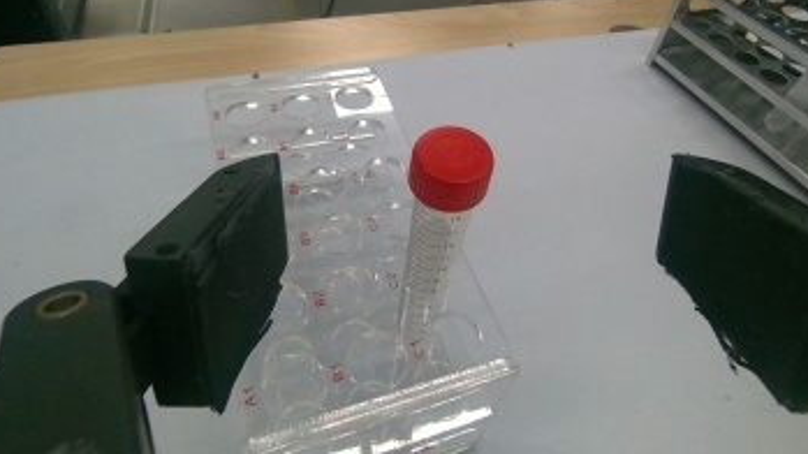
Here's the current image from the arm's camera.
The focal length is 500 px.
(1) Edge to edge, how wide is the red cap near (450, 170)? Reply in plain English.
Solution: It measures about 2.0 cm.
